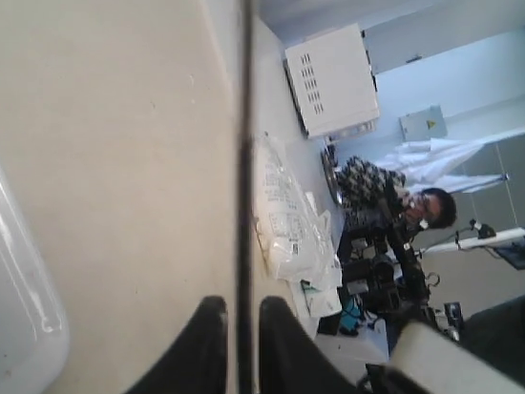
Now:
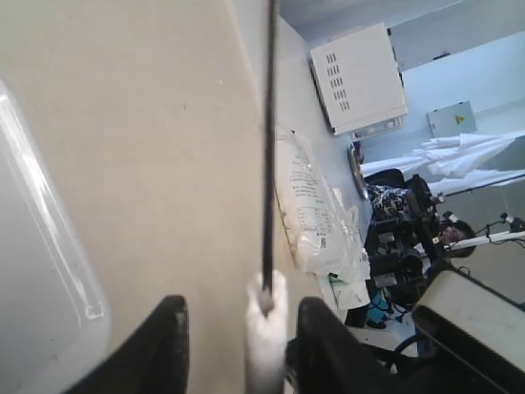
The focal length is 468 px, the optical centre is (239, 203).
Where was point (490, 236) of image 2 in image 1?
[459, 242]
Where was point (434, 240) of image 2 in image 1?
[405, 247]
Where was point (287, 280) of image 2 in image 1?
[259, 288]
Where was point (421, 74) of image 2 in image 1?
[394, 78]
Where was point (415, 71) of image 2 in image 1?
[388, 74]
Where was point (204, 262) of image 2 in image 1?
[174, 268]
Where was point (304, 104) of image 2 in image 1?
[279, 106]
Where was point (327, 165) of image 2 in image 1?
[302, 168]
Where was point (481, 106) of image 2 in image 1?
[451, 111]
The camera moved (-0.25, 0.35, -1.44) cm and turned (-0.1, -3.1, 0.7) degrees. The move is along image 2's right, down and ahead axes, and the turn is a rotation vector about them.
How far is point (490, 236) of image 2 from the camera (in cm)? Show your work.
Same point in image 1: (459, 242)
Lens distortion: small
With the camera's turn undone = (459, 242) rotated by (0.1, 3.1, -0.7) degrees = (491, 239)
Parallax in y = 239 - 236 = 3 px, too small to triangulate
Depth by eye ≈ 155.4 cm
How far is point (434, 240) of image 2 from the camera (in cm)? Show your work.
Same point in image 1: (405, 247)
Lens distortion: small
With the camera's turn undone = (405, 247) rotated by (0.1, 3.1, -0.7) degrees = (435, 245)
Parallax in y = 245 - 240 = 5 px, too small to triangulate
Depth by eye ≈ 134.8 cm
